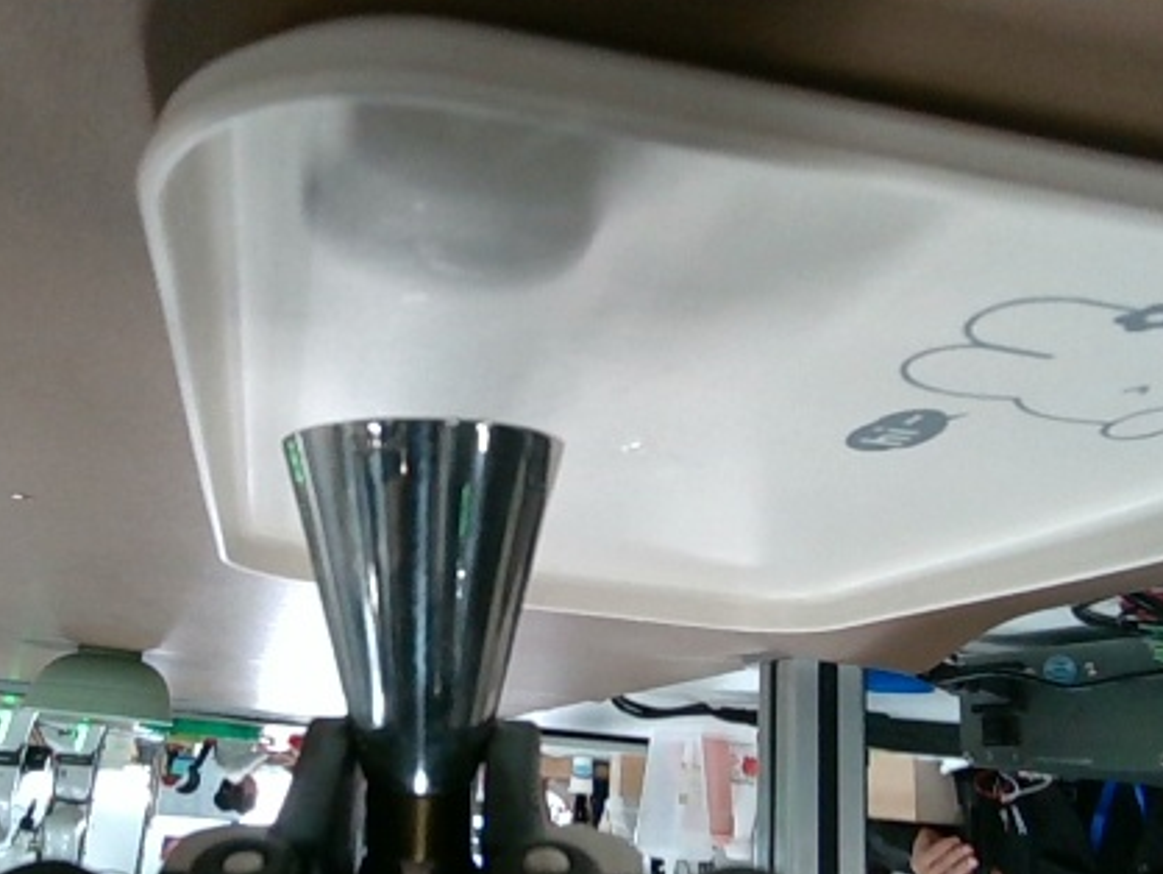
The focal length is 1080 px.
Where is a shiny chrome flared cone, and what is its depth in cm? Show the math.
Location: (418, 513)
Endpoints: (355, 724), (428, 421)
Apparent size = sqrt((428 - 355)**2 + (724 - 421)**2) = 312 px
Physical size ~ 4.2 cm
Depth = focal length * physical size / apparent size = 1080 * 4.2 / 312 = 14.5 cm
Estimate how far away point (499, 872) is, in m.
0.12
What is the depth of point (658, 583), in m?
0.40
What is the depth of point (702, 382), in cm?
20.6
